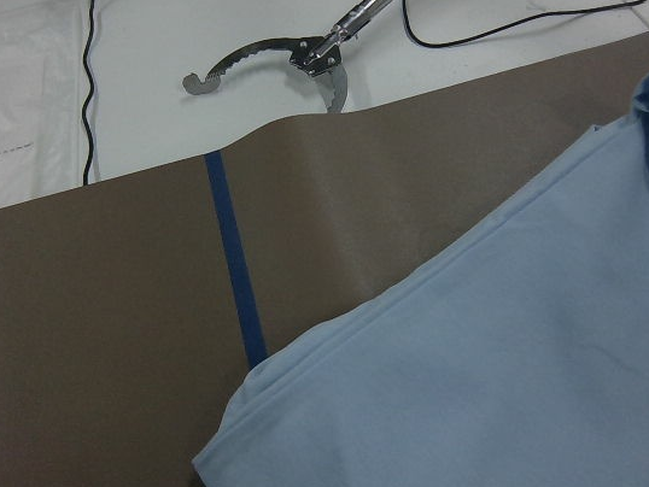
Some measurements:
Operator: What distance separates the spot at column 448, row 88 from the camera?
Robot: About 35.5 centimetres
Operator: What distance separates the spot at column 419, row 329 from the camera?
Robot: About 26.6 centimetres
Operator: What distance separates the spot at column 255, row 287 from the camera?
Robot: About 29.3 centimetres
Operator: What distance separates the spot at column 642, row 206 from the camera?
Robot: About 29.7 centimetres
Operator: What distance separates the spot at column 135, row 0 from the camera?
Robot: About 61.5 centimetres
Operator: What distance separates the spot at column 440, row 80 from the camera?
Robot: About 51.7 centimetres
